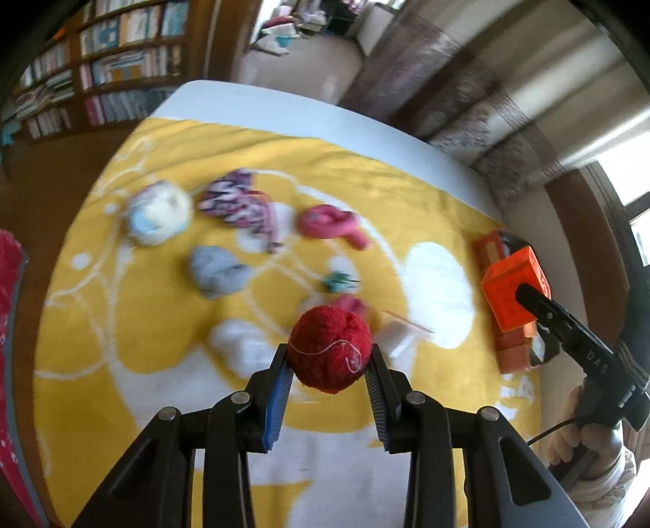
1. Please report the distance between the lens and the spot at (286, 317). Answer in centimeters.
about 23.2 centimeters
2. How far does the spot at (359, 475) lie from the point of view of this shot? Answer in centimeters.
about 19.5 centimeters
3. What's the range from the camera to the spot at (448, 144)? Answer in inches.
about 18.9 inches
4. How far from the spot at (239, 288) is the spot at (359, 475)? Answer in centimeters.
about 21.3 centimeters
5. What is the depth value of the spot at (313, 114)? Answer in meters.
about 0.383 meters
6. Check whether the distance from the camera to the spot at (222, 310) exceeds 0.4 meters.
no
